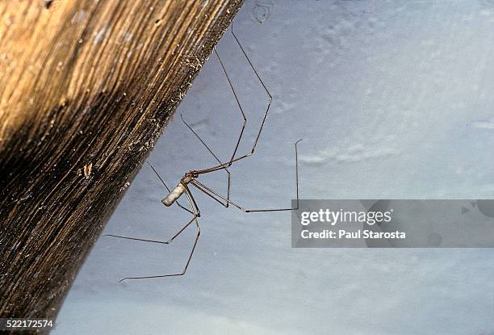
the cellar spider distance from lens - 5.6 in
